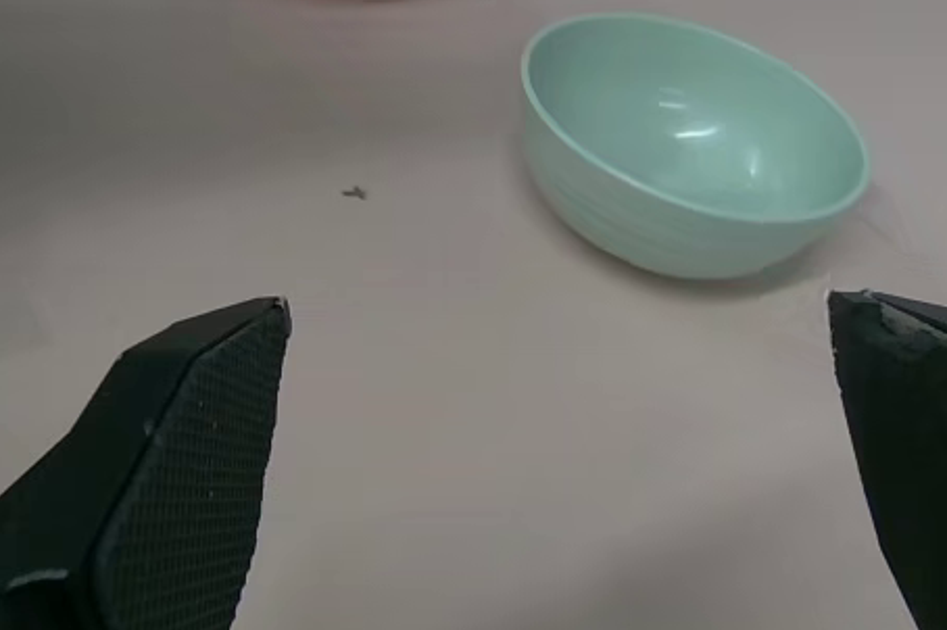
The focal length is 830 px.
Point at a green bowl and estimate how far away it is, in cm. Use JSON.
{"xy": [693, 151], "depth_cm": 33.6}
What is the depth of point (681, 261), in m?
0.265
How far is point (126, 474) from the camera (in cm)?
6.2
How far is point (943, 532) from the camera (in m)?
0.075
